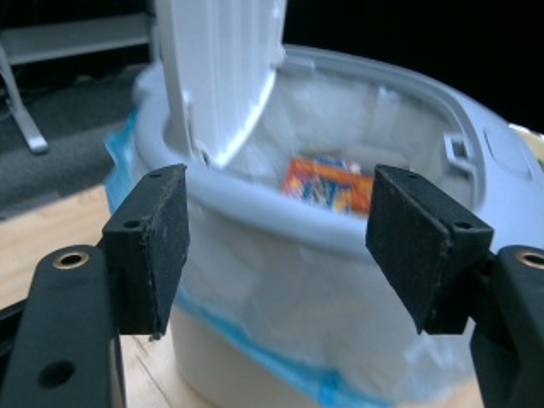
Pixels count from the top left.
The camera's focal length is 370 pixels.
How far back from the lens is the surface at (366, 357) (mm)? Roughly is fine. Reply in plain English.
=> About 177 millimetres.
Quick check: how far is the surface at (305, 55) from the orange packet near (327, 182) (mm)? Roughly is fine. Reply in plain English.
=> 98 millimetres
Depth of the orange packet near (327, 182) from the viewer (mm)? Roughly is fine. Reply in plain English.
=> 299 millimetres.
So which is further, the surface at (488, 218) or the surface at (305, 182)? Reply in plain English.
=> The surface at (305, 182) is more distant.
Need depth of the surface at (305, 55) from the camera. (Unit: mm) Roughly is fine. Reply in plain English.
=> Close to 274 millimetres.
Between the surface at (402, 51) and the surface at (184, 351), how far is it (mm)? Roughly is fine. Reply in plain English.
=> Around 1134 millimetres, point to point.
